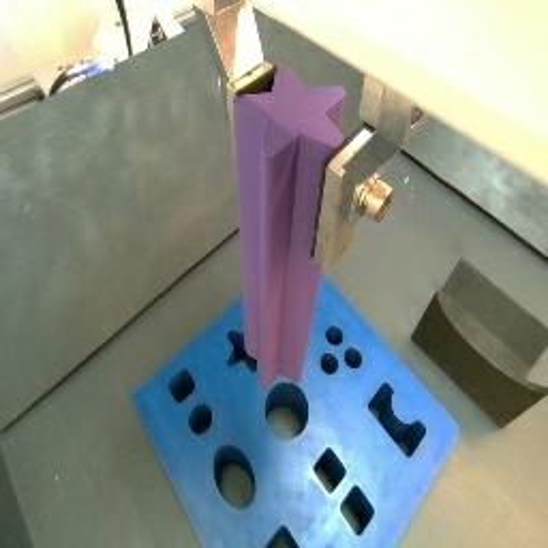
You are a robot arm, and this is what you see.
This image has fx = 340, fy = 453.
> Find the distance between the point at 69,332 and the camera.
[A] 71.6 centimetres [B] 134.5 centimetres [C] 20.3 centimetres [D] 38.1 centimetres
D
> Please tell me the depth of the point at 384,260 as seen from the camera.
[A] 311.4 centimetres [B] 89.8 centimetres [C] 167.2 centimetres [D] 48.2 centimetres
D
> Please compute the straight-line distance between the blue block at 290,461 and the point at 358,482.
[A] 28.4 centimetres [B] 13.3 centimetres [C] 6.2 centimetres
C
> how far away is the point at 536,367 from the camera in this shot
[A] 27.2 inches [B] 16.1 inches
B
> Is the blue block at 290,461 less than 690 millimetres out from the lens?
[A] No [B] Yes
B
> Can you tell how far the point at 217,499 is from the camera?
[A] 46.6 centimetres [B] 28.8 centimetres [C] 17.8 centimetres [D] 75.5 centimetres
B
